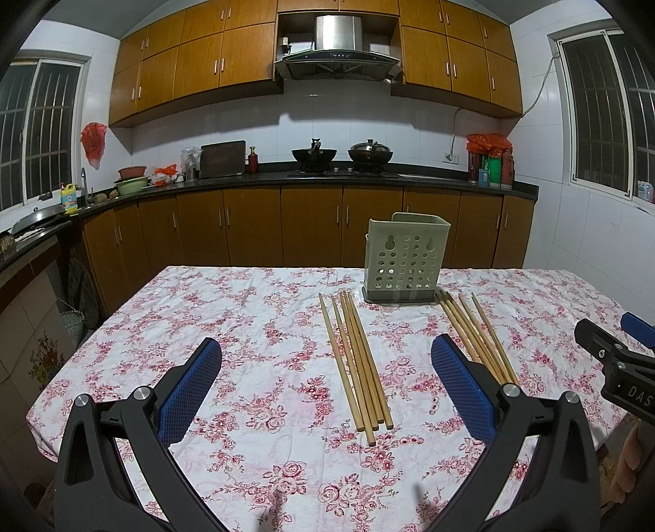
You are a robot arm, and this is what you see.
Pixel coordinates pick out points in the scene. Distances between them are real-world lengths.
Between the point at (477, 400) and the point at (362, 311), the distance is 34 centimeters.
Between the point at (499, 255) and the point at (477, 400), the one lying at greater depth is the point at (499, 255).
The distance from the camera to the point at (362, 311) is 40 centimeters.
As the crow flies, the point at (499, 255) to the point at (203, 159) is 255 centimeters.
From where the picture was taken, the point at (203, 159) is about 185 centimeters away.
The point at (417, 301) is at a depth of 43 centimeters.
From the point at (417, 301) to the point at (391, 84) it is 204 centimeters.
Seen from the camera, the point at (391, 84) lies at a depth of 166 centimeters.
